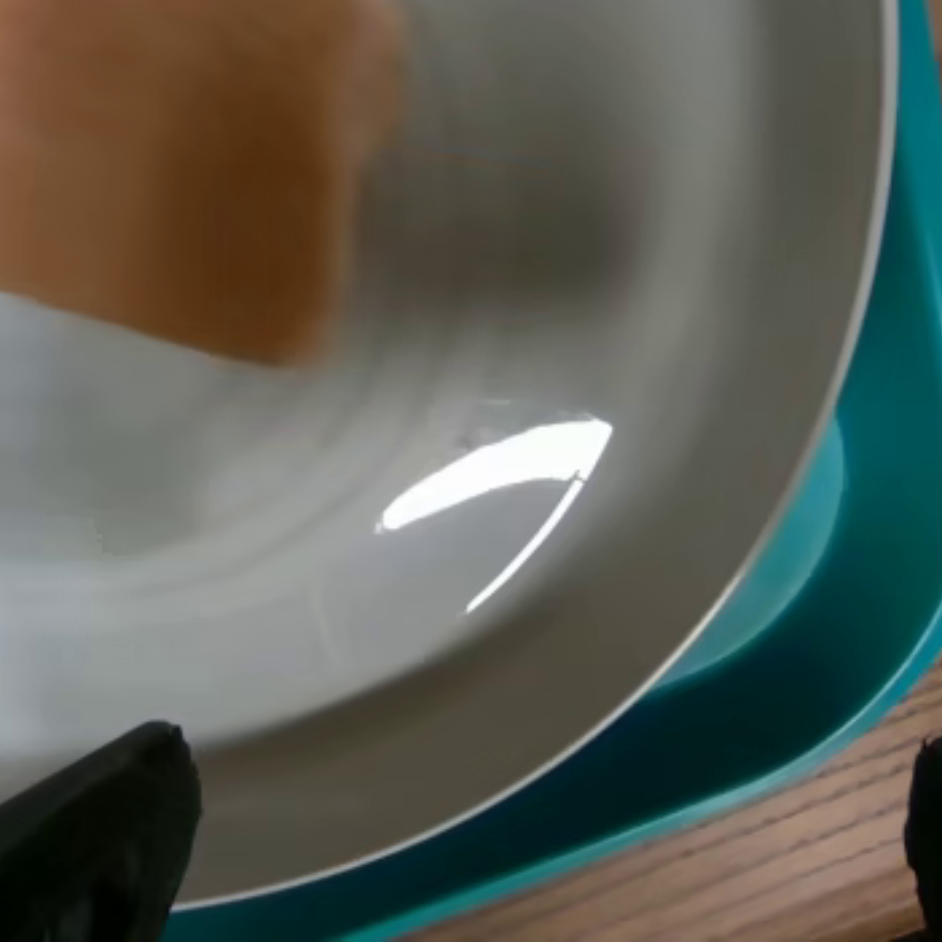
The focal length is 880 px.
lateral correction for the teal tray near column 830, row 632	right
the plate near column 60, row 530 offset from gripper (L/R) (inches; use signs: + is right)	-2.5
fingertip plane to the plate near column 60, row 530 (inches)	1.1
